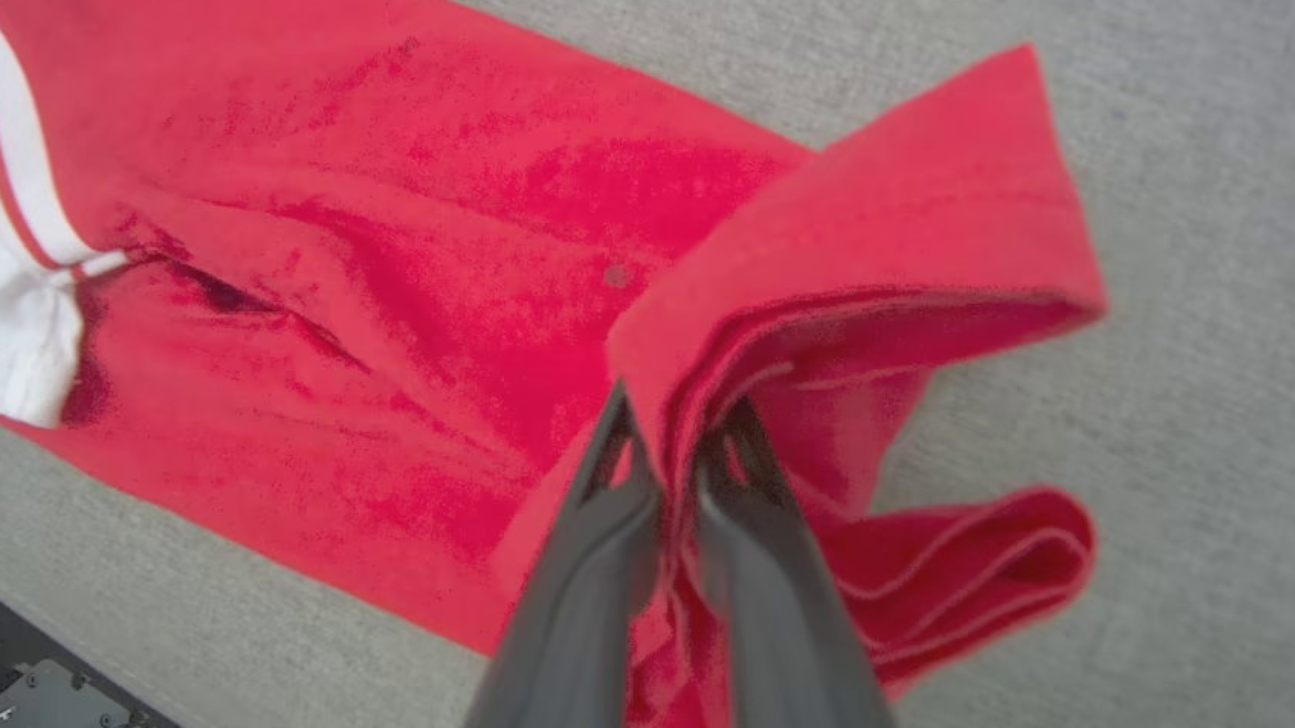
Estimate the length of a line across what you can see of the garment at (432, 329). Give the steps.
Physical size ≈ 14.9 cm
Endpoints: (370, 601), (502, 23)
Size in the image = √((502 − 370)² + (601 − 23)²) = 593 px
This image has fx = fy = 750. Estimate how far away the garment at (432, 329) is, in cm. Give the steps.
Depth = focal length × physical size ÷ size in the image = 750 × 14.9 ÷ 593 = 18.8 cm
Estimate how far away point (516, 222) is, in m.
0.178
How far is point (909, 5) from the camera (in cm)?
17.8
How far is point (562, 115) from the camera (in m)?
0.180
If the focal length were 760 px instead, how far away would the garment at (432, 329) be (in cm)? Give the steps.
Depth = focal length × physical size ÷ size in the image = 760 × 14.9 ÷ 593 = 19.1 cm
